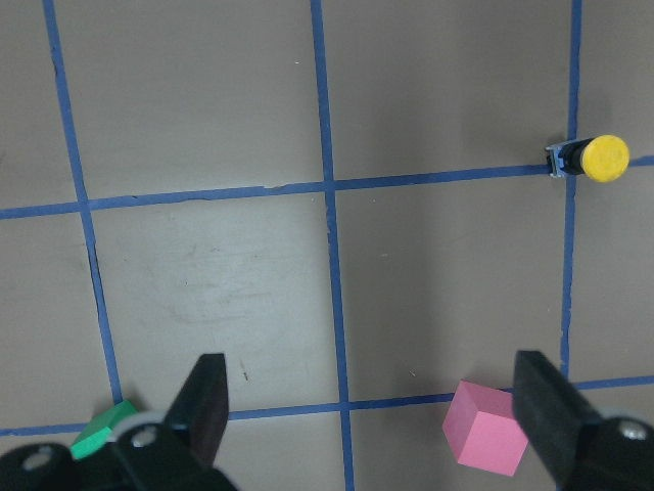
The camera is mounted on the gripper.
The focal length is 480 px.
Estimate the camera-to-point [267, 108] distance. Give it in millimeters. 452 millimetres
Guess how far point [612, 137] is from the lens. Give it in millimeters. 389 millimetres
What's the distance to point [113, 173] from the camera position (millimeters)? 460 millimetres
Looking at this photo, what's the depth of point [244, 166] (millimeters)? 462 millimetres
